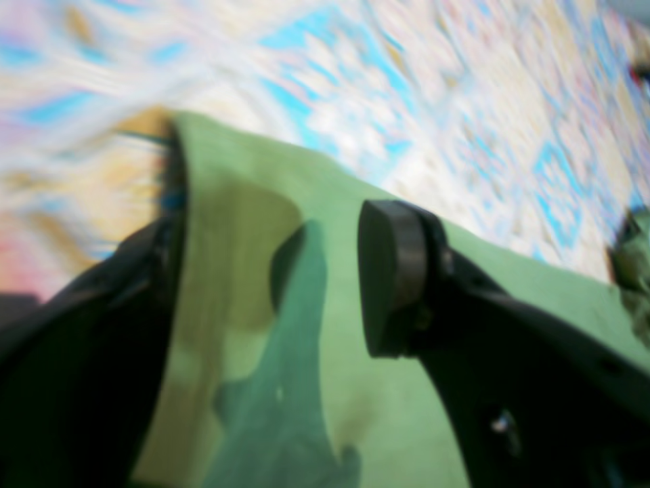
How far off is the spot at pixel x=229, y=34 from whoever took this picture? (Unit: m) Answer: 0.125
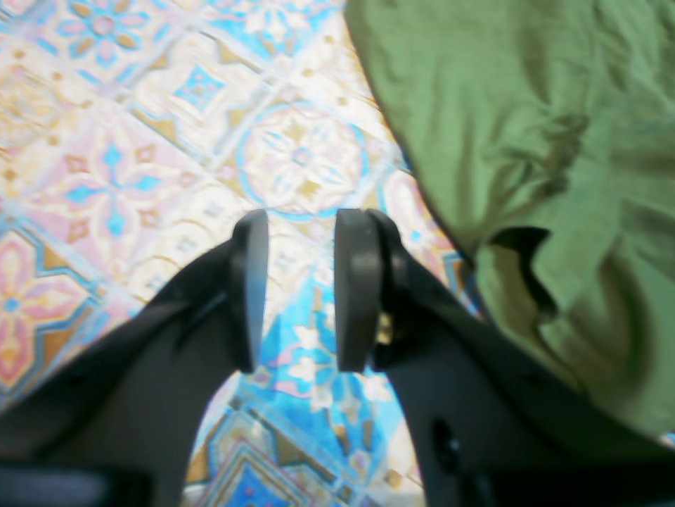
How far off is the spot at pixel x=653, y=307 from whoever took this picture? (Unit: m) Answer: 0.230
